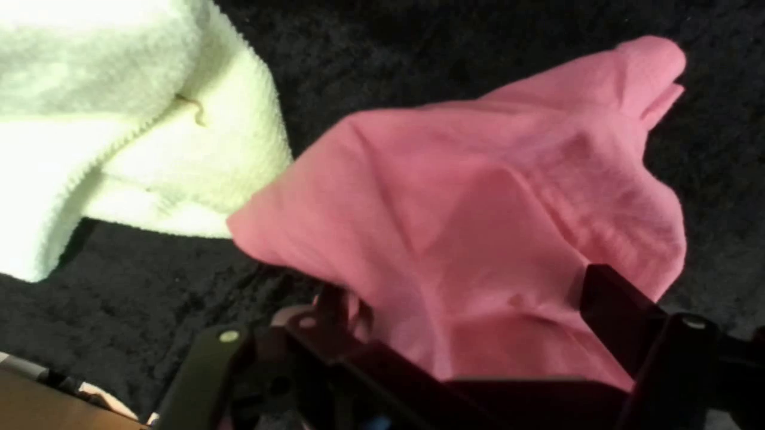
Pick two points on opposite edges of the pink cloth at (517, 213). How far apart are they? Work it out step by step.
Physical span ≈ 16.3 cm
Endpoints: (233, 214), (682, 213)
Span in the image = √((682 − 233)² + (214 − 213)²) = 449 px
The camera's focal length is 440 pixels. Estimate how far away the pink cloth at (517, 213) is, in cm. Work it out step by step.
Depth = focal length × physical span ÷ span in the image = 440 × 16.3 ÷ 449 = 16.0 cm
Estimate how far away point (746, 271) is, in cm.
21.3
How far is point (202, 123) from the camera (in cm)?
14.2
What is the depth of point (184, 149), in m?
0.14
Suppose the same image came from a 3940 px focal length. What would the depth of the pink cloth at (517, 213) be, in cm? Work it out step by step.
Depth = focal length × physical span ÷ span in the image = 3940 × 16.3 ÷ 449 = 143.0 cm
